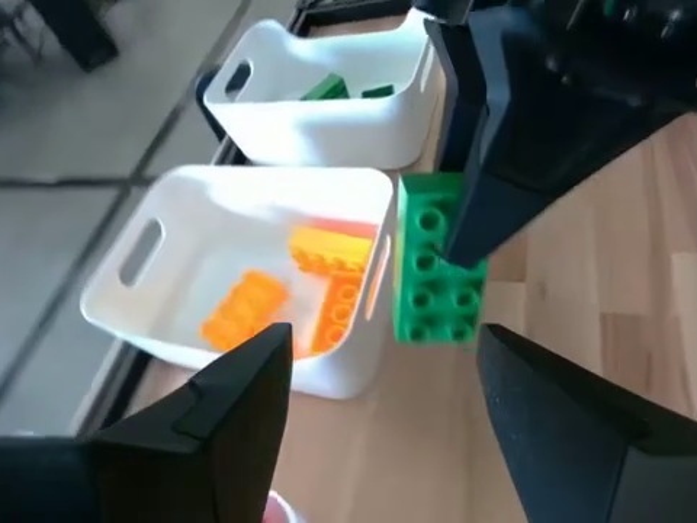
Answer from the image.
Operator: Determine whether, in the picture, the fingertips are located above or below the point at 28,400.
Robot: above
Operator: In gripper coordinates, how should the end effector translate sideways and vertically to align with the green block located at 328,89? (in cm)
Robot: left by 3.3 centimetres, then up by 6.1 centimetres
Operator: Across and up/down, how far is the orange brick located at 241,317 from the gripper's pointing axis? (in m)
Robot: left by 0.089 metres, then down by 0.094 metres
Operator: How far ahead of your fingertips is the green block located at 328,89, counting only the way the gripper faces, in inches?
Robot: 15.4 inches
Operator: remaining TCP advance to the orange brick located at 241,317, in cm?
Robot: 20.8 centimetres
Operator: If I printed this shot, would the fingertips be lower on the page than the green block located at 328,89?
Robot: yes
